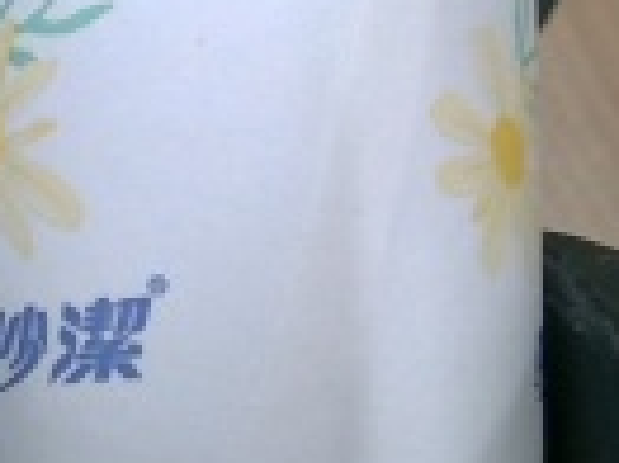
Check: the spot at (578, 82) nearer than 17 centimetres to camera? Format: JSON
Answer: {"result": false}
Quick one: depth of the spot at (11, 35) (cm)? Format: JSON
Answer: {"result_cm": 7.7}
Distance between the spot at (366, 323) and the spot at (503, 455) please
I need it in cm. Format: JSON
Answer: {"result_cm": 1.7}
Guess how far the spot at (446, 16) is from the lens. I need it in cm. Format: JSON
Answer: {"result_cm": 8.0}
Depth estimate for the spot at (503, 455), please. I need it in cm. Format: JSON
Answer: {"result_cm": 8.3}
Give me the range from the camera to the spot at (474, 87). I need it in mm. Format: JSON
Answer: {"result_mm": 82}
